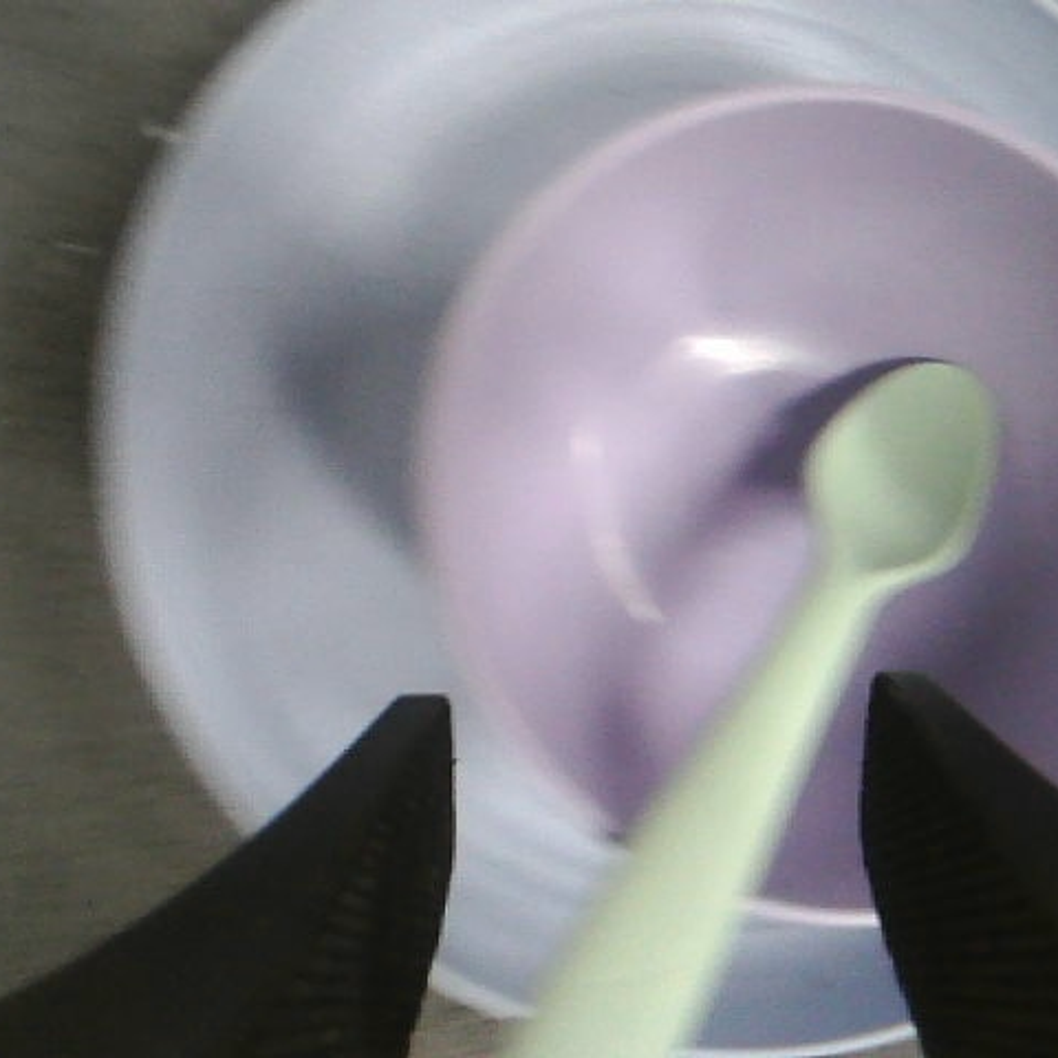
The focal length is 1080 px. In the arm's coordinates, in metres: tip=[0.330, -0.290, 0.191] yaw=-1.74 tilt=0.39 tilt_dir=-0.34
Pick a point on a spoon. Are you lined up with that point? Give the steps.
Spoon: pixel (902, 463)
Where the gripper would land: (616, 626)
Offset right in the image ≈ 0.058 m
Offset up in the image ≈ 0.034 m
Image right, in the arm's axes = (cos(yaw), sin(yaw)) = (cos(-1.74), sin(-1.74)) = (-0.168, -0.986)
Image up, in the arm's axes = (-sin(yaw), cos(yaw)) = (0.986, -0.168)
Move = offset right · image right + offset up · image up = 0.058 · (-0.168, -0.986) + 0.034 · (0.986, -0.168) = (0.024, -0.063) m
New position = tip + move = (0.330, -0.290) + (0.024, -0.063) = (0.354, -0.353) m
Distance to move = √(0.024² + (-0.063)²) = 0.067 m
Lined up (within 0.02 m)? 0.067 ≥ 0.02, so no
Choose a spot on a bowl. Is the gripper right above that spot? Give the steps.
Bowl: pixel (651, 342)
Where the gripper would land: (616, 626)
Offset right in the image ≈ 0.007 m
Offset up in the image ≈ 0.059 m
Image right, in the arm's axes = (cos(yaw), sin(yaw)) = (cos(-1.74), sin(-1.74)) = (-0.168, -0.986)
Image up, in the arm's axes = (-sin(yaw), cos(yaw)) = (0.986, -0.168)
Move = offset right · image right + offset up · image up = 0.007 · (-0.168, -0.986) + 0.059 · (0.986, -0.168) = (0.057, -0.017) m
New position = tip + move = (0.330, -0.290) + (0.057, -0.017) = (0.387, -0.307) m
Distance to move = √(0.057² + (-0.017)²) = 0.059 m
Lined up (within 0.02 m)? 0.059 ≥ 0.02, so no
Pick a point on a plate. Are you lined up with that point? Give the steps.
Plate: pixel (358, 153)
Where the gripper would land: (616, 626)
Offset right in the image ≈ -0.053 m
Offset up in the image ≈ 0.094 m
Image right, in the arm's axes = (cos(yaw), sin(yaw)) = (cos(-1.74), sin(-1.74)) = (-0.168, -0.986)
Image up, in the arm's axes = (-sin(yaw), cos(yaw)) = (0.986, -0.168)
Move = offset right · image right + offset up · image up = -0.053 · (-0.168, -0.986) + 0.094 · (0.986, -0.168) = (0.102, 0.036) m
New position = tip + move = (0.330, -0.290) + (0.102, 0.036) = (0.432, -0.254) m
Distance to move = √(0.102² + 0.036²) = 0.108 m
Lined up (within 0.02 m)? 0.108 ≥ 0.02, so no
